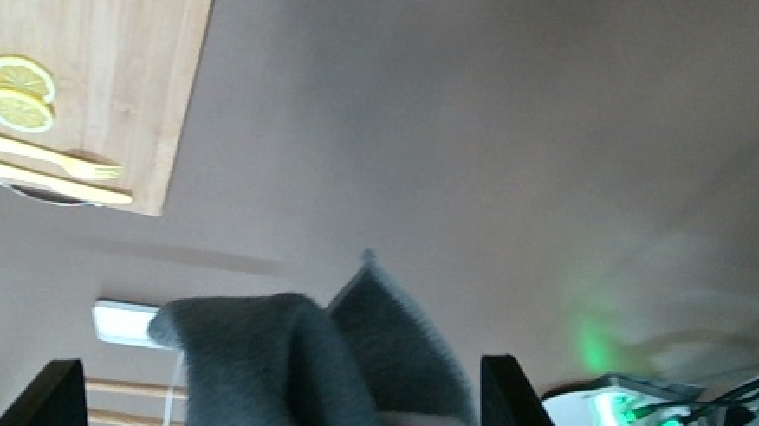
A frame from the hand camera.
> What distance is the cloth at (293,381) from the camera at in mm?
Around 197 mm.
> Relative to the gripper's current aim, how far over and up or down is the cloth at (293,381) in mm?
Right by 0 mm, down by 21 mm.
